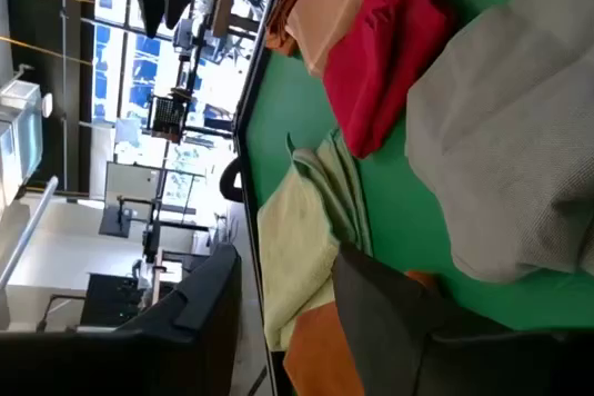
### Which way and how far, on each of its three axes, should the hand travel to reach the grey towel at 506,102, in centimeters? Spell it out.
ten centimetres right; four centimetres up; six centimetres forward

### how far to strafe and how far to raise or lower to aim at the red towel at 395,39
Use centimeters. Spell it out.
nine centimetres right; eight centimetres up

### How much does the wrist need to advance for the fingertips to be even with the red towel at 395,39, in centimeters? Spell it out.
eighteen centimetres

